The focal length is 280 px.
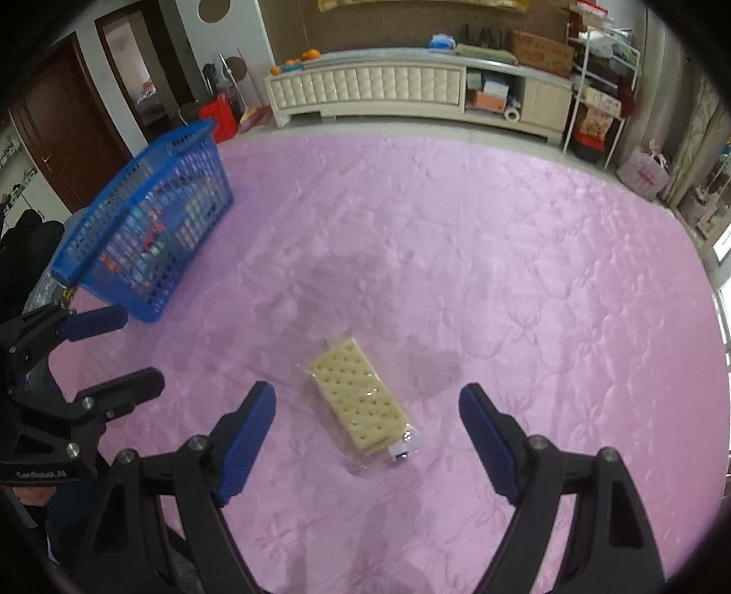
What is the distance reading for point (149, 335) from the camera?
8.57 inches

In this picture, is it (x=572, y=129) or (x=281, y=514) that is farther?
(x=572, y=129)

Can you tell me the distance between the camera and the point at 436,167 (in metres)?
0.284

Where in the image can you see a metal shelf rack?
(599, 87)

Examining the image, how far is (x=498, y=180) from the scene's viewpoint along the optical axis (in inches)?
10.45

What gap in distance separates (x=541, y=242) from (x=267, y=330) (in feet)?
0.813

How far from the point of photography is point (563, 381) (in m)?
0.156

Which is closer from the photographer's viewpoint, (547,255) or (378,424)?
(378,424)

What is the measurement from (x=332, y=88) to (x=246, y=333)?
1.334 meters

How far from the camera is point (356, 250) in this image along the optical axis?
9.18 inches

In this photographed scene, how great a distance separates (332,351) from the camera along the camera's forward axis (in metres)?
0.177

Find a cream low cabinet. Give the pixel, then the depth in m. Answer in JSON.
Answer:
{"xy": [375, 92], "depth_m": 0.999}

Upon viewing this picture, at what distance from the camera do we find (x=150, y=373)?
11.6 centimetres

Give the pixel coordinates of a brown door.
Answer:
(55, 133)

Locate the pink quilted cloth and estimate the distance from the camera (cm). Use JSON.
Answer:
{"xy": [503, 256], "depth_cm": 21.4}

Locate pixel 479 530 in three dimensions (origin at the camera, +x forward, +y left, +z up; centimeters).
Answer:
(11.9, -6.7, -13.1)

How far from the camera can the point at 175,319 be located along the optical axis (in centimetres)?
22.2

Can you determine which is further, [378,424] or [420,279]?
[420,279]

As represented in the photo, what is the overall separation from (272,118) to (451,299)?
177.3 cm

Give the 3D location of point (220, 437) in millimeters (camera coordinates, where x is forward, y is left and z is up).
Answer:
(74, 46, -40)

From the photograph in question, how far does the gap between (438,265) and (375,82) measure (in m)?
1.228
